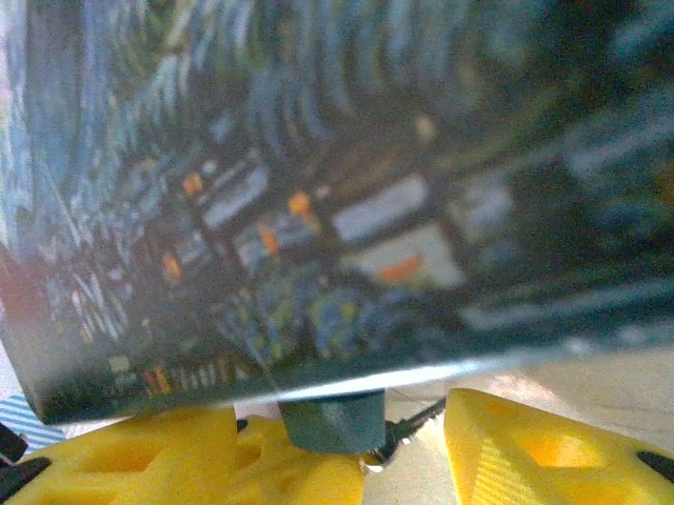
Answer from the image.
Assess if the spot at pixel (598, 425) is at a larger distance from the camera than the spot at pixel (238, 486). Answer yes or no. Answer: No.
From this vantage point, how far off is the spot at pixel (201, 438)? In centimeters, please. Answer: 7.1 cm.
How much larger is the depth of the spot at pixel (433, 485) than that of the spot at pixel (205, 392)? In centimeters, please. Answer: 6.0 cm.
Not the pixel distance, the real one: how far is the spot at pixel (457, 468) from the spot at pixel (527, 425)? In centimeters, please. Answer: 1.9 cm.
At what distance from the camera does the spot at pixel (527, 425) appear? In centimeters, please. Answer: 7.1 cm.
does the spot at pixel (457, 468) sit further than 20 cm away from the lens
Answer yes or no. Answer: No.
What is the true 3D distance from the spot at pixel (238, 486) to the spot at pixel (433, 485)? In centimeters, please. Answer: 6.0 cm.
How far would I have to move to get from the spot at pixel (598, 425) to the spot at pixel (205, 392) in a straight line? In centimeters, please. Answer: 8.4 cm.
